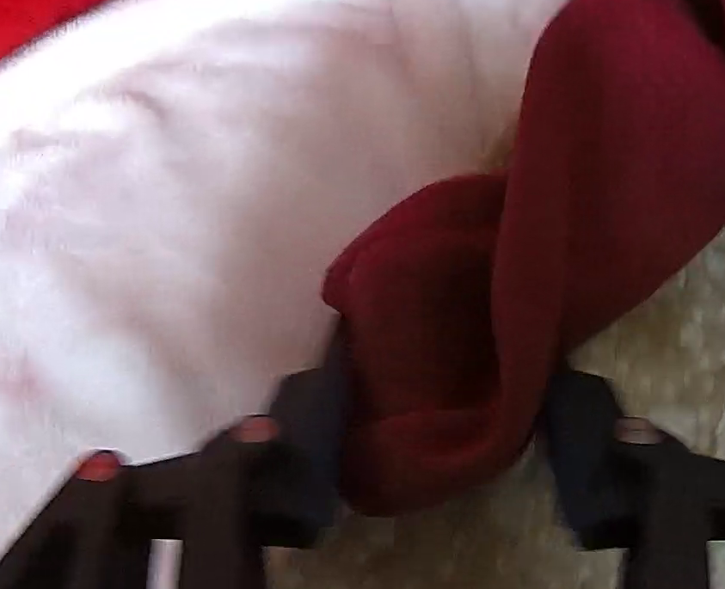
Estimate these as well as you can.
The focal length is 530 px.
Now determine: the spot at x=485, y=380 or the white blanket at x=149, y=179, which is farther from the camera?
the white blanket at x=149, y=179

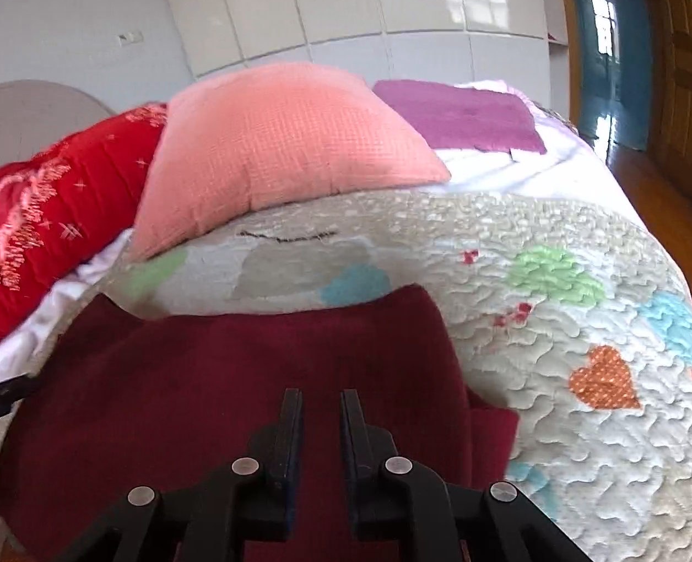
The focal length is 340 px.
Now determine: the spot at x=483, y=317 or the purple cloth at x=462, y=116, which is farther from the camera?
the purple cloth at x=462, y=116

